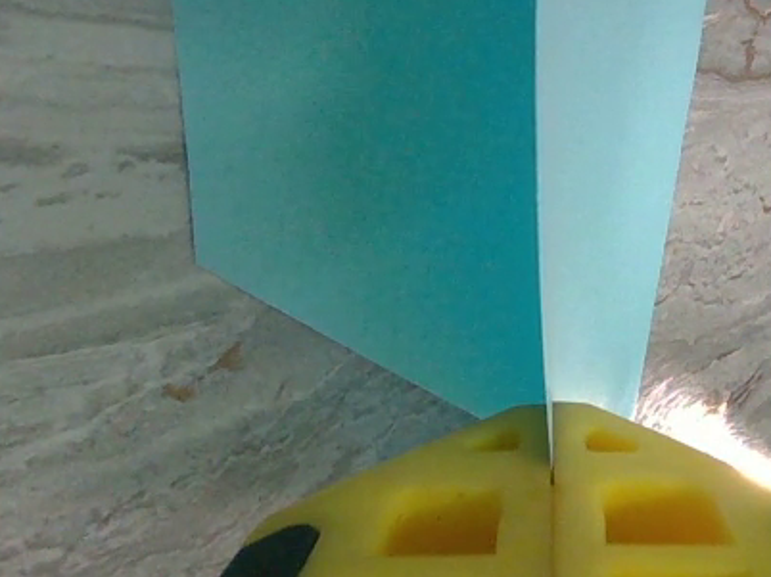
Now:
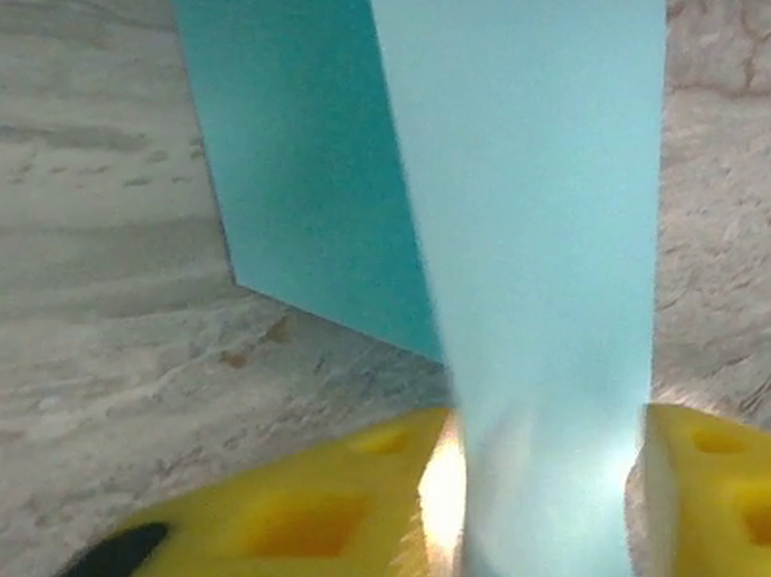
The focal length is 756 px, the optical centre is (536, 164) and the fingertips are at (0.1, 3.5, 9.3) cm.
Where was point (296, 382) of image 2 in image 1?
[252, 411]
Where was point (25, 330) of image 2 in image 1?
out of view
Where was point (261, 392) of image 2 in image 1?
[213, 424]
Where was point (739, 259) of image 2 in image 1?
[732, 250]
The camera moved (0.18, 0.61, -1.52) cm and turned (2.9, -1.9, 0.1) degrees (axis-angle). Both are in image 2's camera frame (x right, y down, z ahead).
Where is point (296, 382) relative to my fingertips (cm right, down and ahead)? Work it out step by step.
Match in image 1: (252, 411)
Lens distortion: small
Corrected for the turn = (252, 411) rotated by (-2.9, 1.9, -0.1) degrees = (276, 451)
Parallax in y = 451 - 382 = 69 px
Pixels from centre = 451 - 164 = 287 px
Depth = (focal length * move down - pixels from centre * move ahead) / parallax = (756 * 0.61 - 287 * (-1.52)) / 69 = (461.16 - (-436.24)) / 69 = 897.4 / 69 = 13.0 cm
Right of the camera = (x - centre x) * depth / focal length = (296 - 536) * 13.0 / 756 = -4.1 cm
Down from the camera = (y - centre y) * depth / focal length = (382 - 164) * 13.0 / 756 = 3.7 cm
From the fingertips = (right, down, depth) - fingertips = (-4.1, 3.7, 13.0) - (0.1, 3.5, 9.3) = (-4.2, 0.2, 3.7) cm
Between the fingers? no
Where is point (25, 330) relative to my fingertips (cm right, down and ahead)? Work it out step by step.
Match in image 1: out of view, so can't triangulate
Depth by eye ~ 9.9 cm
Right of the camera = (x - centre x) * depth / focal length = (25 - 536) * 9.9 / 756 = -6.7 cm
Down from the camera = (y - centre y) * depth / focal length = (330 - 164) * 9.9 / 756 = 2.2 cm
From the fingertips = (right, down, depth) - fingertips = (-6.7, 2.2, 9.9) - (0.1, 3.5, 9.3) = (-6.8, -1.3, 0.6) cm
Between the fingers? no
